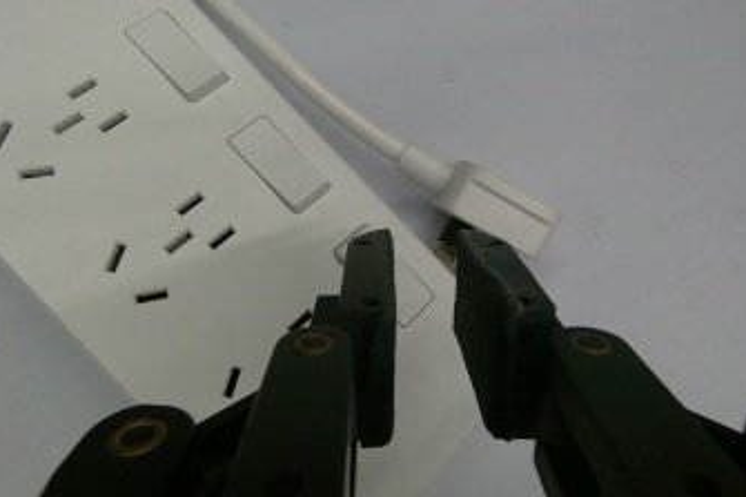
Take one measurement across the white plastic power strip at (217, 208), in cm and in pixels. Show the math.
Actual size ≈ 8.4 cm
Edge pixels: (81, 339), (305, 125)
Size in the image = √((305 − 81)² + (339 − 125)²) = 310 px
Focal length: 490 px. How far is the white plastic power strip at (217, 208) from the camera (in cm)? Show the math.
Distance = focal length × actual size ÷ size in the image = 490 × 8.4 ÷ 310 = 13.3 cm
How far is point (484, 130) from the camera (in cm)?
19.2
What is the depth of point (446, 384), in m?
0.138
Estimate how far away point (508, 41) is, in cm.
20.5
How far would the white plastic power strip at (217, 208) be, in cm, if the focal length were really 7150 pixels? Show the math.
Distance = focal length × actual size ÷ size in the image = 7150 × 8.4 ÷ 310 = 193.7 cm
